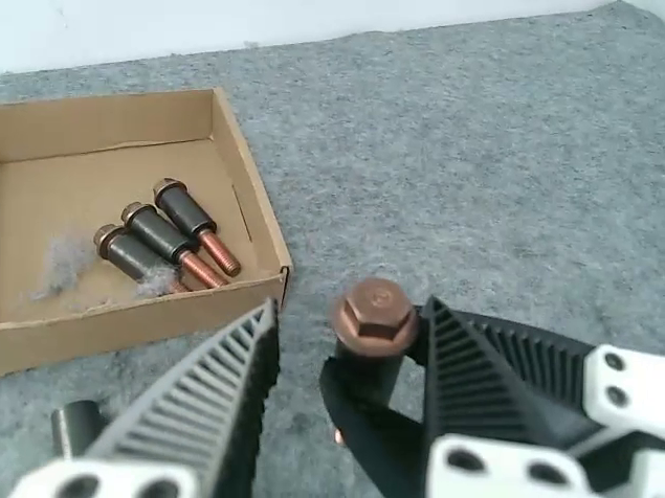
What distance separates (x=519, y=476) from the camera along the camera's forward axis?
0.211ft

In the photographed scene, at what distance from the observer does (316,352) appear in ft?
0.857

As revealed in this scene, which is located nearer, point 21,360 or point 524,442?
point 524,442

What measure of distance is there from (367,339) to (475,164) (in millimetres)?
316

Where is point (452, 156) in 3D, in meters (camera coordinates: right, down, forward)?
(0.102, -0.078, 0.401)

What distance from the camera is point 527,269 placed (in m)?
0.330

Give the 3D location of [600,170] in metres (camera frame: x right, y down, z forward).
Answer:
(0.229, -0.067, 0.406)

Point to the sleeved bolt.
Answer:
(374, 312)

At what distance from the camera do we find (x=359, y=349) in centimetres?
11.6

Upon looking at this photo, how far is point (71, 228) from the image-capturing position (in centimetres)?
30.6

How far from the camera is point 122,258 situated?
0.903 ft

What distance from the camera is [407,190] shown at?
369mm

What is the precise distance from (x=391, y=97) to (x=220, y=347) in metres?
0.383

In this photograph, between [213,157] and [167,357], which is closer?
[167,357]

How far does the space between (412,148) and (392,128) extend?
28 mm

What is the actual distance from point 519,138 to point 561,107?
7.5 centimetres

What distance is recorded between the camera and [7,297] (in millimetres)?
273

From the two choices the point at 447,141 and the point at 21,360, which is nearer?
the point at 21,360
